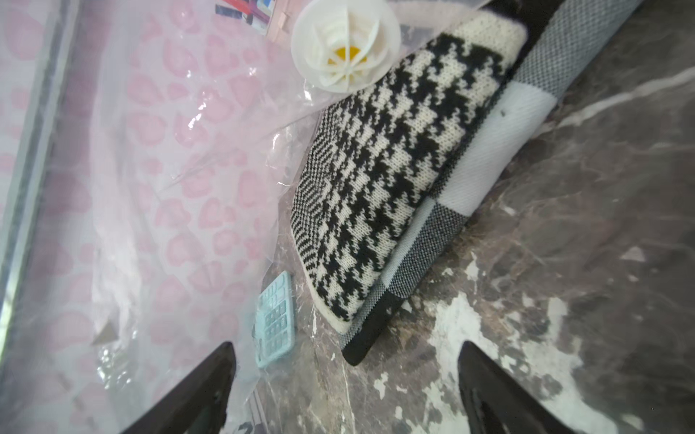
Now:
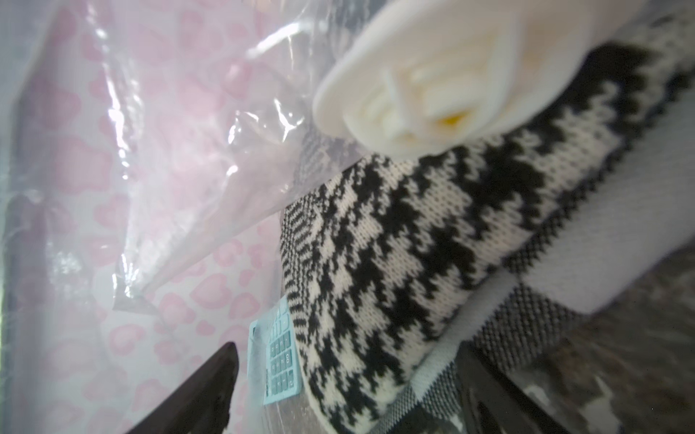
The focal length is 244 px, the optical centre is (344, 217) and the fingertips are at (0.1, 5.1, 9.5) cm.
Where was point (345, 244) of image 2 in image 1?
[348, 192]
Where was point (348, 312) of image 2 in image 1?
[348, 230]
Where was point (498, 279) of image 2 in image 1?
[427, 203]
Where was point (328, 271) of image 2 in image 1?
[335, 212]
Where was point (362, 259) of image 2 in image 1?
[358, 197]
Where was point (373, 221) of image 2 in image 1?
[364, 175]
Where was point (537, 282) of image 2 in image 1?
[443, 200]
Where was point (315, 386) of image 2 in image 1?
[322, 289]
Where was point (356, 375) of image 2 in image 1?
[350, 268]
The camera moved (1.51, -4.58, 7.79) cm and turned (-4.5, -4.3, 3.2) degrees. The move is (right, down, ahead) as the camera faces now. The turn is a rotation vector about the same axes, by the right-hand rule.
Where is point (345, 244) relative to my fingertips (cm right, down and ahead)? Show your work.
Same point in image 1: (348, 192)
Lens distortion: small
Corrected for the turn = (348, 192) rotated by (4.5, 4.3, -3.2) degrees = (365, 172)
Parallax in y = 172 - 244 = -72 px
Pixels from centre = 172 - 217 = -45 px
Depth = (focal length * move down - pixels from centre * move ahead) / parallax = (244 * (-4.58) - (-45) * 7.79) / (-72) = (-1117.52 - (-350.55)) / (-72) = -766.97 / (-72) = 10.7 cm
Right of the camera = (x - centre x) * depth / focal length = (345 - 344) * 10.7 / 244 = 0.0 cm
Down from the camera = (y - centre y) * depth / focal length = (244 - 217) * 10.7 / 244 = 1.2 cm
Offset = (right, down, depth) - fingertips = (0.0, 1.2, 10.7) - (0.1, 5.1, 9.5) = (-0.1, -3.9, 1.2) cm
Would closing now pinch that exact spot? no
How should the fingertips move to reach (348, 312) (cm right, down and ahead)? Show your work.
Same point in image 1: (348, 230)
Lens distortion: small
Corrected for the turn = (348, 230) rotated by (4.5, 4.3, -3.2) degrees = (367, 210)
Parallax in y = 210 - 312 = -102 px
Pixels from centre = 210 - 217 = -7 px
Depth = (focal length * move down - pixels from centre * move ahead) / parallax = (244 * (-4.58) - (-7) * 7.79) / (-102) = (-1117.52 - (-54.53)) / (-102) = -1062.99 / (-102) = 10.4 cm
Right of the camera ≈ 0.2 cm
Down from the camera ≈ 3.8 cm
Offset = (right, down, depth) - fingertips = (0.2, 3.8, 10.4) - (0.1, 5.1, 9.5) = (0.1, -1.3, 0.9) cm
Would closing now pinch that exact spot? maybe
